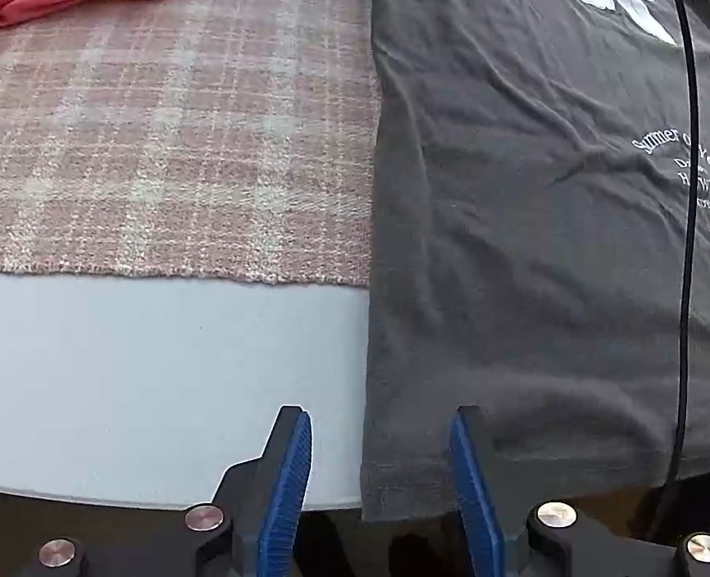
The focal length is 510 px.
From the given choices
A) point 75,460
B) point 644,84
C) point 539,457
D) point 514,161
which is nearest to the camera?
point 75,460

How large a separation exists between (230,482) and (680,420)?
20.3cm

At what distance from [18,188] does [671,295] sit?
0.297m

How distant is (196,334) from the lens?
0.517ft

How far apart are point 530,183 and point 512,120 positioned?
0.123 feet

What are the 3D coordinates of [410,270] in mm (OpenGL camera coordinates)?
(20, 6, -183)

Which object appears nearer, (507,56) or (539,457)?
(539,457)

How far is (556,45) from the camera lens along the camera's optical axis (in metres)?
0.281

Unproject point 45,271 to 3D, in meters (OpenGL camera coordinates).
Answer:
(-0.106, 0.006, -0.150)

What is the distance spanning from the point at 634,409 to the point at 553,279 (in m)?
0.068

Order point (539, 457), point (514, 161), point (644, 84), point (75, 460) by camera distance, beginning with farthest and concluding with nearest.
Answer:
1. point (644, 84)
2. point (514, 161)
3. point (539, 457)
4. point (75, 460)

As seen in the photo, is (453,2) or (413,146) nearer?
(413,146)

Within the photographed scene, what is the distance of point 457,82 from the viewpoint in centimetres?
23.4

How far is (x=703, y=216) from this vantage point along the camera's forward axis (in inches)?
10.14

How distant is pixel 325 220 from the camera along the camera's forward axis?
0.609 feet

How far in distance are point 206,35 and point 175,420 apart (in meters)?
0.171

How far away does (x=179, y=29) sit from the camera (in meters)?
0.206

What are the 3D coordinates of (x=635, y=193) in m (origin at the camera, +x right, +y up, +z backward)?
(0.152, 0.052, -0.241)

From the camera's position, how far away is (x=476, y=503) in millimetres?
79

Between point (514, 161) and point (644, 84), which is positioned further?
point (644, 84)

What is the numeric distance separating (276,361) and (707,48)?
0.516 meters

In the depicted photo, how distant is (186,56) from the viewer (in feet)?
0.657

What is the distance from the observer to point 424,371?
169mm
